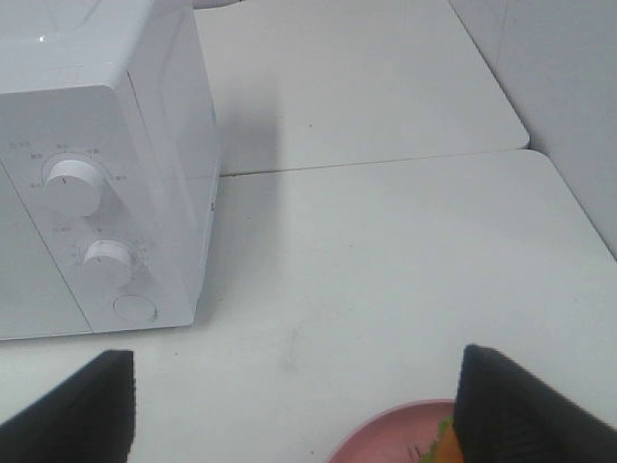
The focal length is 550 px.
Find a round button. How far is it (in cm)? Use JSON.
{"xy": [75, 183], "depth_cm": 36.8}
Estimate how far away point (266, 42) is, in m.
0.95
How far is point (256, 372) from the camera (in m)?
0.48
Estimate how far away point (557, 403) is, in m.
0.09
